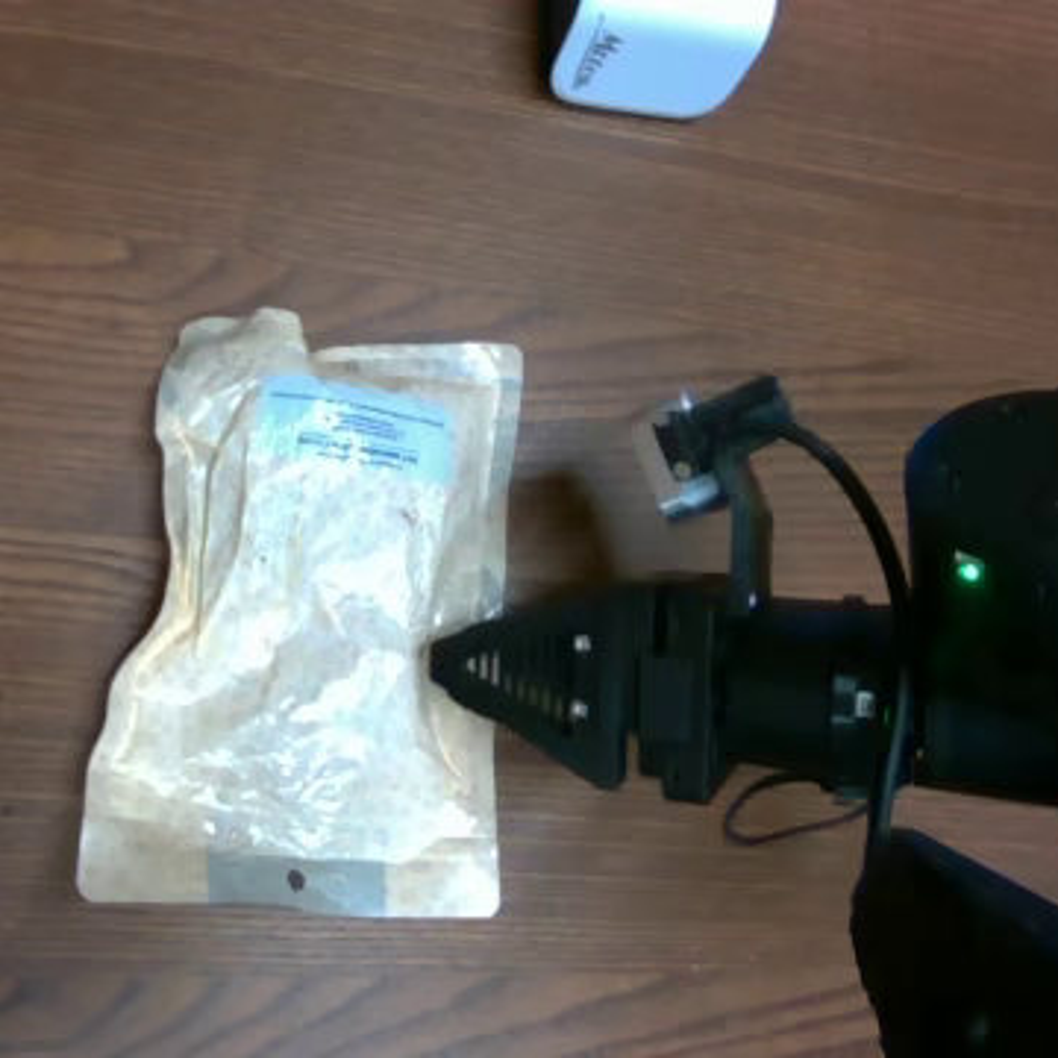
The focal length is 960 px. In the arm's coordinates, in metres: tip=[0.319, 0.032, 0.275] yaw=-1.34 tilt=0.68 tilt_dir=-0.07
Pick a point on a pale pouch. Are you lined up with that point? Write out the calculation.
Pale pouch: pixel (289, 789)
Going straight down, the gripper lands at: (228, 753)
Gap right in the image ≈ 0.023 m
Gap up in the image ≈ -0.013 m
Image right, in the arm's axes = (cos(yaw), sin(yaw)) = (cos(-1.34), sin(-1.34)) = (0.229, -0.973)
Image up, in the arm's axes = (-sin(yaw), cos(yaw)) = (0.973, 0.229)
Move = gap right * image right + gap up * image up = 0.023 * (0.229, -0.973) + (-0.013) * (0.973, 0.229) = (-0.007, -0.025) m
Target = tip + move = (0.319, 0.032) + (-0.007, -0.025) = (0.312, 0.007) m
Length of the move = sqrt((-0.007)^2 + (-0.025)^2) = 0.026 m
Lined up (within 0.02 m)? 0.026 >= 0.02, so no
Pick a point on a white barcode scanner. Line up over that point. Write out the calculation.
White barcode scanner: pixel (648, 57)
Going straight down, the gripper lands at: (228, 753)
Gap right in the image ≈ 0.167 m
Gap up in the image ≈ 0.298 m
Image right, in the arm's axes = (cos(yaw), sin(yaw)) = (cos(-1.34), sin(-1.34)) = (0.229, -0.973)
Image up, in the arm's axes = (-sin(yaw), cos(yaw)) = (0.973, 0.229)
Move = gap right * image right + gap up * image up = 0.167 * (0.229, -0.973) + 0.298 * (0.973, 0.229) = (0.328, -0.094) m
Target = tip + move = (0.319, 0.032) + (0.328, -0.094) = (0.647, -0.062) m
Length of the move = sqrt(0.328^2 + (-0.094)^2) = 0.341 m
Lined up to begin with (within 0.02 m)? 0.341 >= 0.02, so no
